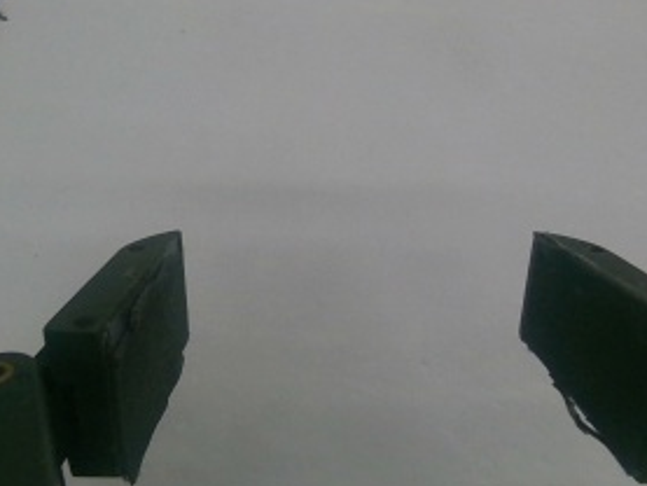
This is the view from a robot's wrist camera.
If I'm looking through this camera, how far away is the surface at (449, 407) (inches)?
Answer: Approximately 5.3in.
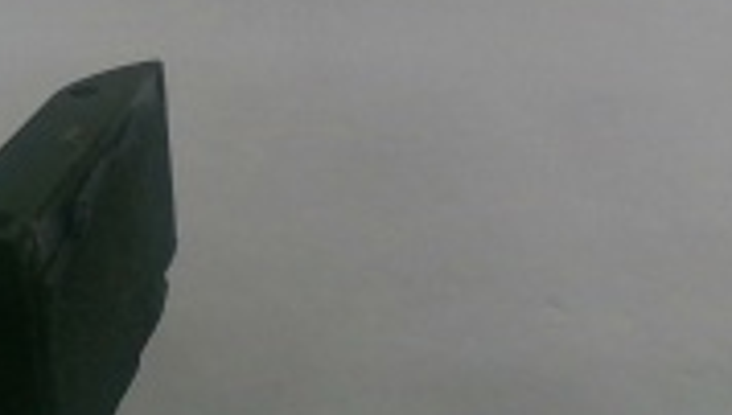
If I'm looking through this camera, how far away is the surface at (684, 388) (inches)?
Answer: Approximately 5.3in.
